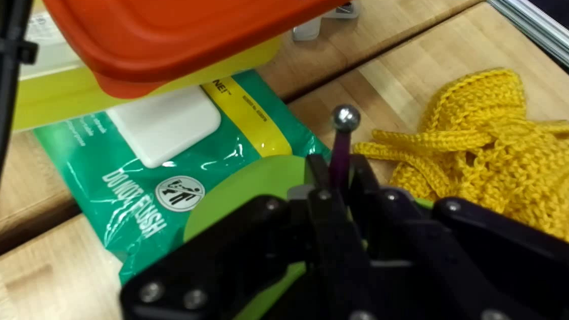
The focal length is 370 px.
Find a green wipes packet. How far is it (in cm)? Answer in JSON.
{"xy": [137, 199], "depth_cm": 22.2}
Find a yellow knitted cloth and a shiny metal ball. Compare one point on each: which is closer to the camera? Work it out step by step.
Yellow knitted cloth: at (485, 156), depth ~ 24.2 cm
Shiny metal ball: at (346, 116), depth ~ 15.1 cm
Comparison: 15.1 < 24.2
Closer to the camera: shiny metal ball
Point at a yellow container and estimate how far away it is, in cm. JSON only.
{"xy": [61, 95], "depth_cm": 20.0}
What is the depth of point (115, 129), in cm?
24.8
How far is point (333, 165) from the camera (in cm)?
15.8
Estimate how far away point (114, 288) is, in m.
0.236
